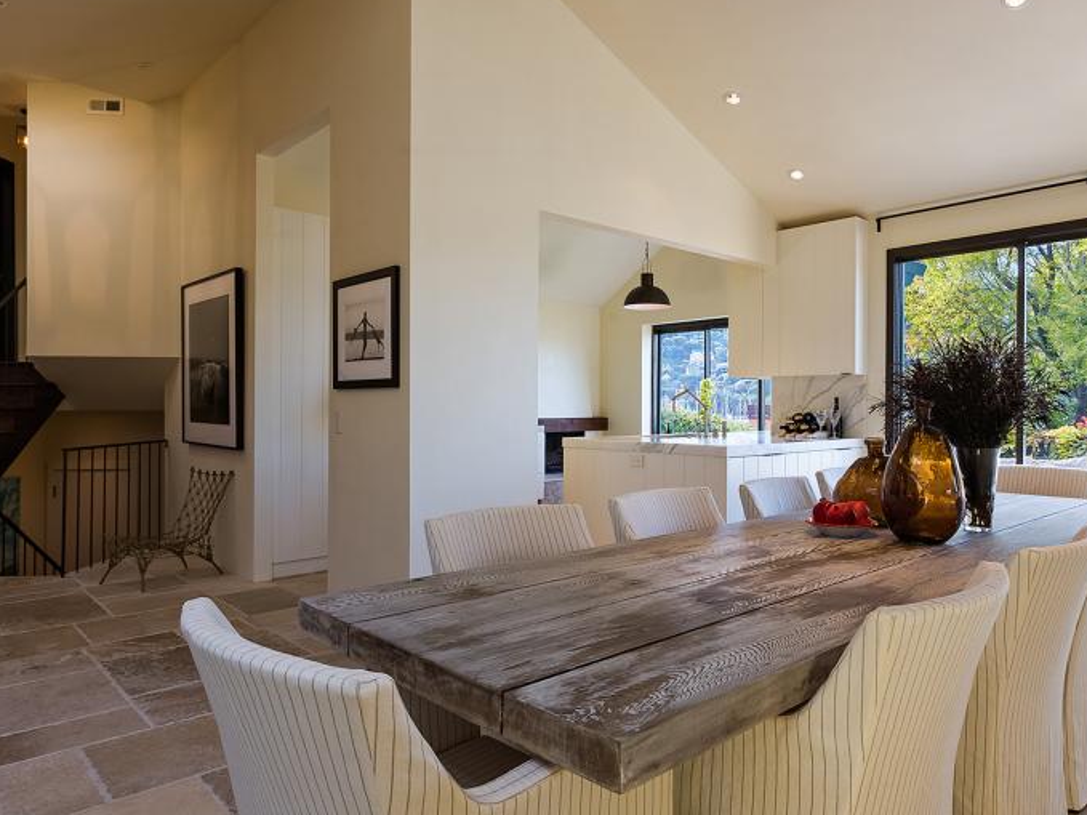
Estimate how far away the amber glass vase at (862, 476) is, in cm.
276.8
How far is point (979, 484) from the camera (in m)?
2.777
